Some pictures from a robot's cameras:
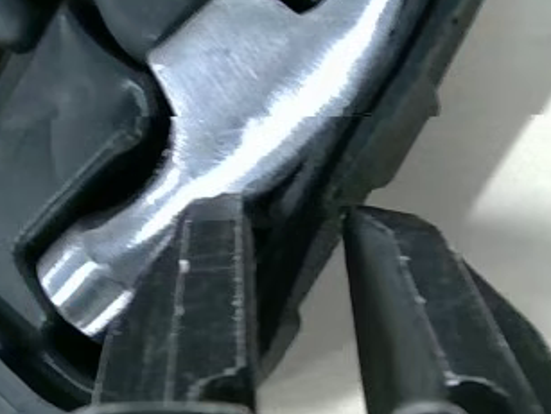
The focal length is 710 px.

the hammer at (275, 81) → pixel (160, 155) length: 0.024 meters
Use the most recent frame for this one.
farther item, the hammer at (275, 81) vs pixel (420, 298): the hammer at (275, 81)
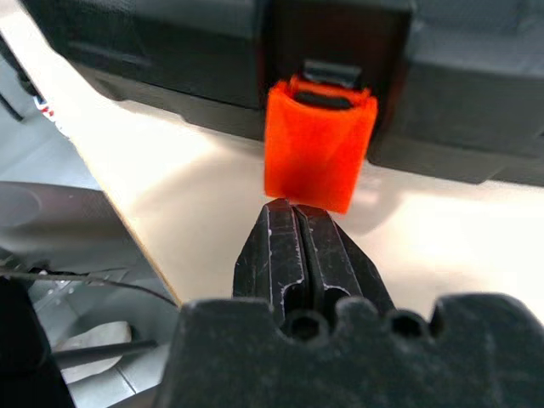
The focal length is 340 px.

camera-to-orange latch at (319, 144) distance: 0.089 meters
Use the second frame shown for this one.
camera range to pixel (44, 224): 0.291 meters
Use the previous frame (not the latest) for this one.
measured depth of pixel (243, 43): 0.116 meters
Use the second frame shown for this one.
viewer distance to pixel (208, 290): 0.117 meters
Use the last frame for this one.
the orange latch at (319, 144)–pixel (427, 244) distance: 0.057 meters
